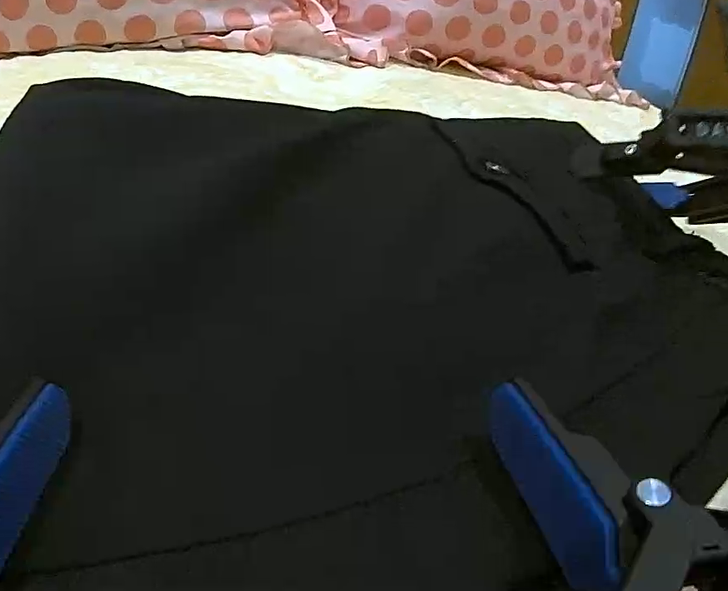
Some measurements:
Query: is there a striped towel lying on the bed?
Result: no, there's no striped towel in view.
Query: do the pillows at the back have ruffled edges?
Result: yes, they have ruffled edges.
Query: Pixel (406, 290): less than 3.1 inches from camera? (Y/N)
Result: N
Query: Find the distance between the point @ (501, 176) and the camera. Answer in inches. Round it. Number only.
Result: 9
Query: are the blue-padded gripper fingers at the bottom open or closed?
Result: open, spread apart
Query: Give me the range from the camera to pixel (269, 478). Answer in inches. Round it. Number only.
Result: 4
